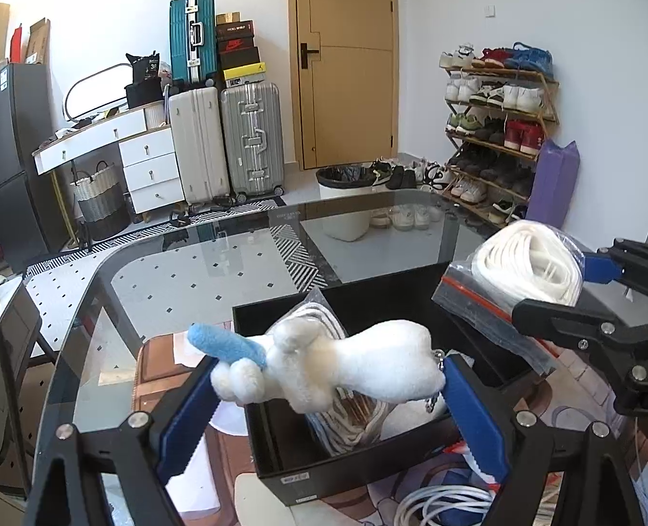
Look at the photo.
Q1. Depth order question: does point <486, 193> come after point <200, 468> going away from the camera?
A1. yes

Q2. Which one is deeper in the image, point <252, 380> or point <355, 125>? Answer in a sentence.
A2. Given point <355, 125> and point <252, 380>, the farther one from the lens is point <355, 125>.

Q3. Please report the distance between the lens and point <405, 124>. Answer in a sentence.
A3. Point <405, 124> has a depth from the camera of 221.6 centimeters.

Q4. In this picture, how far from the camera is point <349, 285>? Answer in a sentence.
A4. Measured from the camera, point <349, 285> is 19.7 centimeters away.

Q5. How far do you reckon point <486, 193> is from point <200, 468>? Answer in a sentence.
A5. The vector from point <486, 193> to point <200, 468> has a length of 181.0 centimeters.

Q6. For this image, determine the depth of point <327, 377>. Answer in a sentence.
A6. The camera depth at point <327, 377> is 9.8 centimeters.

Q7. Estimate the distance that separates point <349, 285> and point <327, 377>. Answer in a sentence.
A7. Point <327, 377> lies at a distance from point <349, 285> of about 10.4 centimeters.

